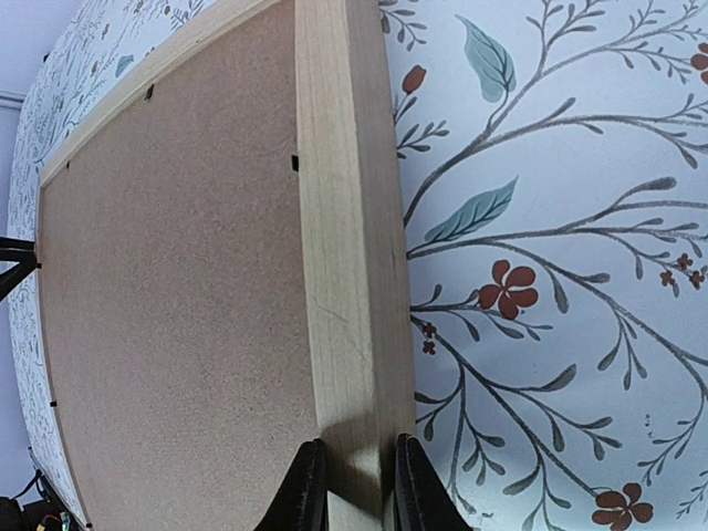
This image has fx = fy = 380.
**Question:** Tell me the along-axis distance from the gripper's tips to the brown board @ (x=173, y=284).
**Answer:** 2.5 in.

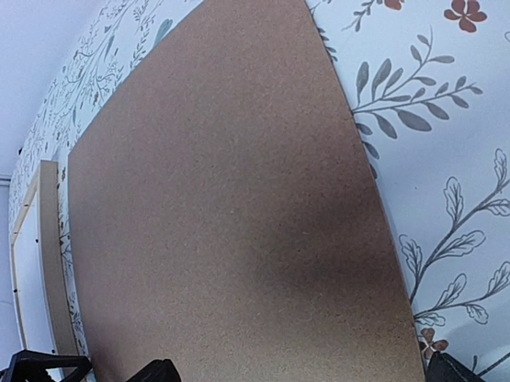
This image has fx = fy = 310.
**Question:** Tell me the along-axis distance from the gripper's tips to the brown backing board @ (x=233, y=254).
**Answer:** 2.3 in.

